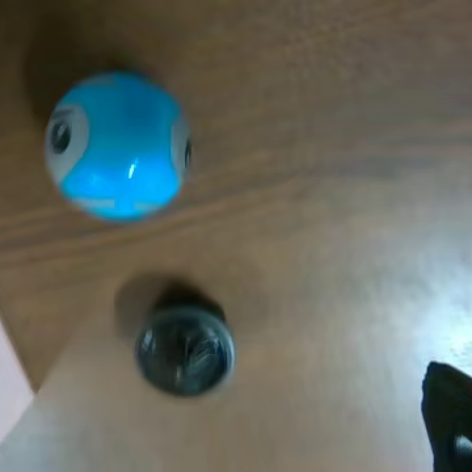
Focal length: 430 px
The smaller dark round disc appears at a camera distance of 21.3cm.
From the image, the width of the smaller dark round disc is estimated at 5.0cm.
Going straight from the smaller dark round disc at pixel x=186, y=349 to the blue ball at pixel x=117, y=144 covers 10.9cm.
